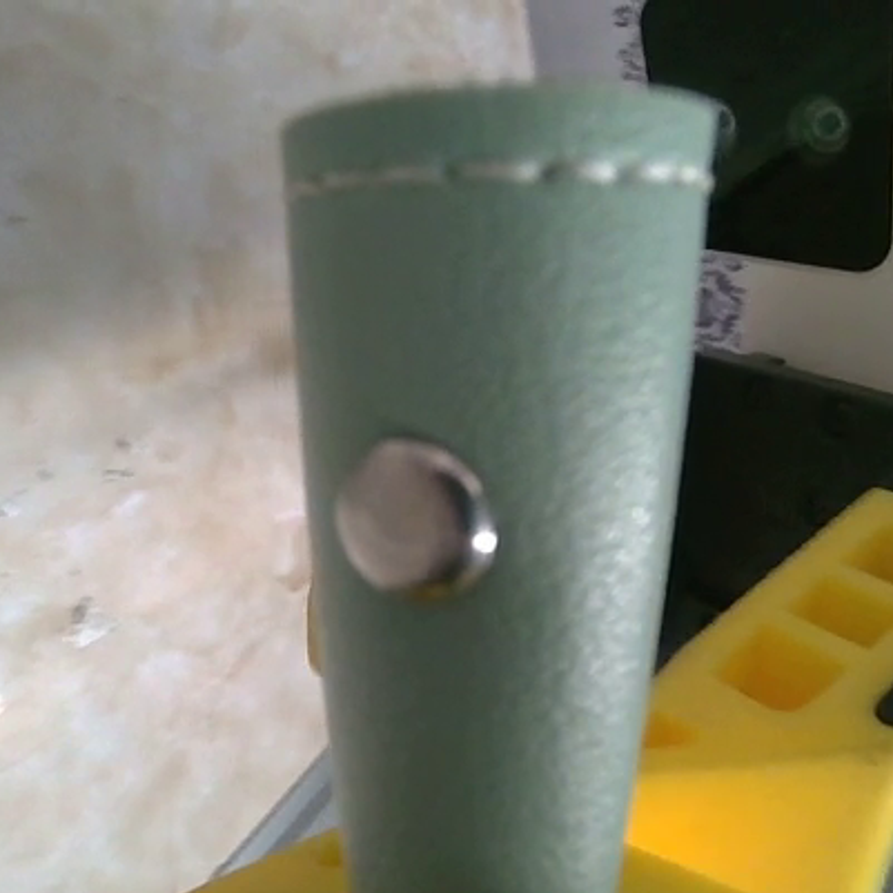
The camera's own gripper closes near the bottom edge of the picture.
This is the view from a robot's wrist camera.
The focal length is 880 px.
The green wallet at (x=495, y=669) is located 56 mm from the end effector's fingertips.
